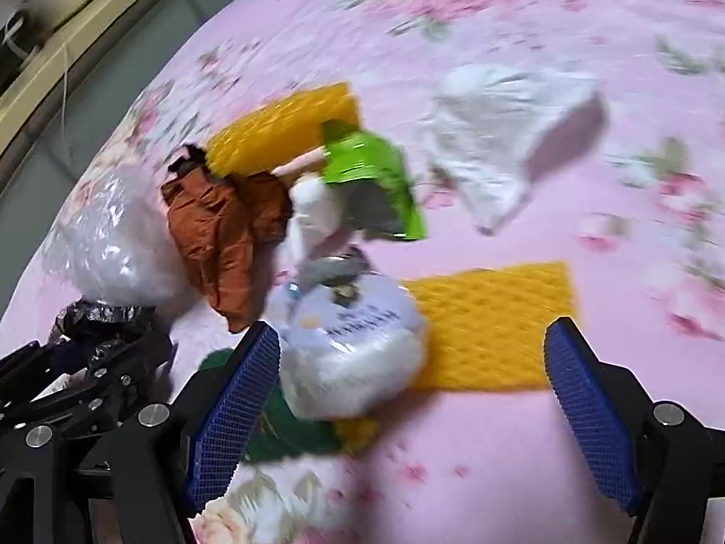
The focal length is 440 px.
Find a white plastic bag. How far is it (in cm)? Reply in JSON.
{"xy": [502, 142], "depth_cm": 19.7}
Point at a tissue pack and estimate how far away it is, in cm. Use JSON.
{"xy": [352, 348], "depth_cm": 13.1}
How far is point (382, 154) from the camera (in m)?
0.202
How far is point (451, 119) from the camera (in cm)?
20.6
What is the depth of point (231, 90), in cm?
34.5
